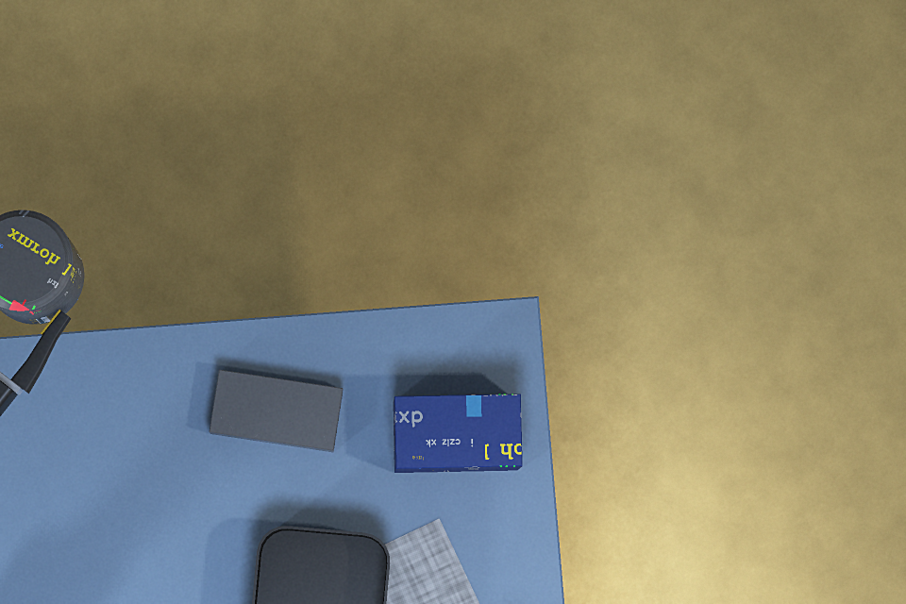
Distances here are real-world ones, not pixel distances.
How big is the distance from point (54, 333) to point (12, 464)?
32.6 cm

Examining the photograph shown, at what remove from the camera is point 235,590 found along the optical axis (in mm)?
2551

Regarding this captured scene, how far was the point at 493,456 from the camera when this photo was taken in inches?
98.31

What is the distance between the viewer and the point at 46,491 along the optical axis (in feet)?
8.381

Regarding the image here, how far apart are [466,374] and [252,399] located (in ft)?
0.666

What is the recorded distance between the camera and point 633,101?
11.208ft

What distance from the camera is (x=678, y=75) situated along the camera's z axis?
3422 mm

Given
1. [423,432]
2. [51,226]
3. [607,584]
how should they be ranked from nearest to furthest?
[51,226], [423,432], [607,584]

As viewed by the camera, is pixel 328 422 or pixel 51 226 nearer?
pixel 51 226

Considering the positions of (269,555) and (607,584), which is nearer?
(269,555)

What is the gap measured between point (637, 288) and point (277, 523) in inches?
37.17

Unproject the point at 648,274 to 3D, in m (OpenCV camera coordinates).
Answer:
(0.241, -0.034, 3.393)

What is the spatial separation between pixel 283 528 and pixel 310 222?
3.077 feet

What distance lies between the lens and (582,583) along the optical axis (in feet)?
10.982

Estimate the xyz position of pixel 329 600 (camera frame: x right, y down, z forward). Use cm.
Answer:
(-11.4, 27.6, 254.9)

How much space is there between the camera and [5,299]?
221.3cm

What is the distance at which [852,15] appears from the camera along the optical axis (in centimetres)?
343.9

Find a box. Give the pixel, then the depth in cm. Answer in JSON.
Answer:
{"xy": [457, 433], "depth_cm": 249.8}
